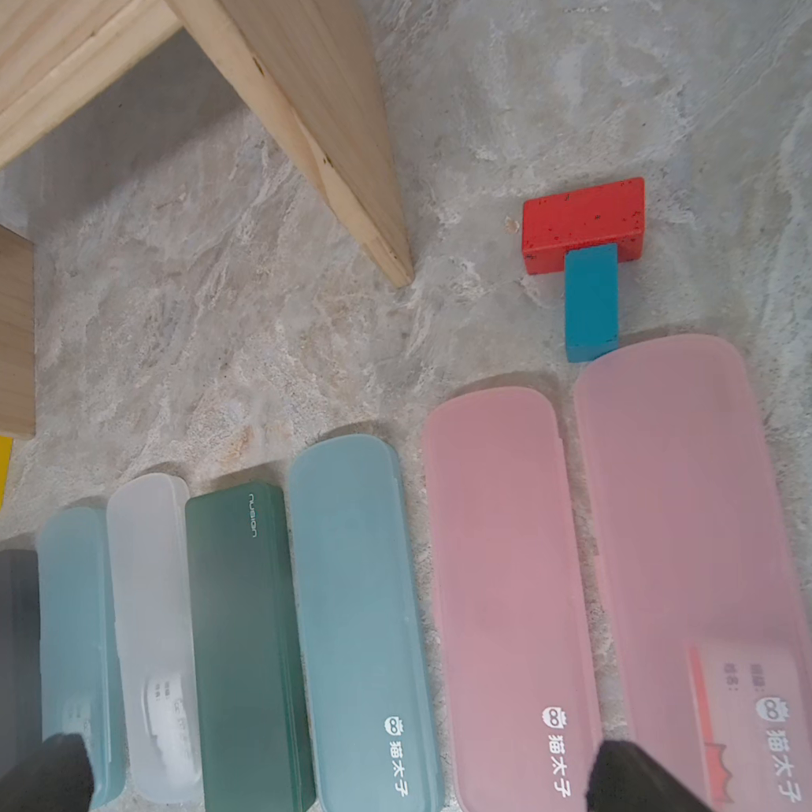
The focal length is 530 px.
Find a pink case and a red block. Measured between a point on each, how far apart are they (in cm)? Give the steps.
Pink case: pixel (509, 596), depth ≈ 29.7 cm
Red block: pixel (593, 216), depth ≈ 27.6 cm
Offset across the image ≈ 19.4 cm
Depth offset = 29.7 − 27.6 = 2.1 cm
Distance = √(offset across the image² + depth offset²) = √(19.4² + 2.1²) = 19.5 cm
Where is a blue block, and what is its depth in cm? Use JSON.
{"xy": [593, 261], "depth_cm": 27.7}
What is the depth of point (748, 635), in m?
0.24
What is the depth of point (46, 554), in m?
0.48
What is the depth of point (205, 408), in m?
0.42
